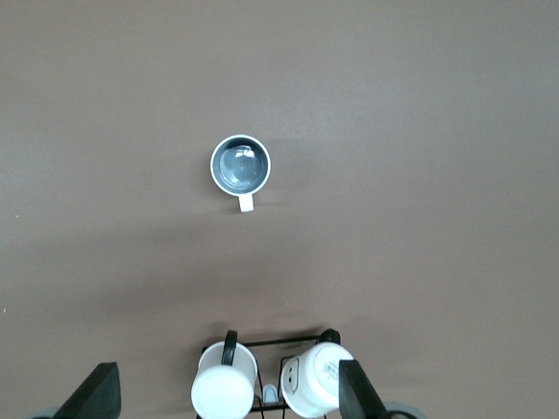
lateral delta fingertips to the mug rack at (x=271, y=389)
(Unit: centimetres)

3.8 cm right.

Up or down in my own frame, to aim at the mug rack at (x=271, y=389)?

Down.

How far should the end effector advance along its axis to be level with the mug rack at (x=271, y=389) in centimetres?

About 32.5 cm.

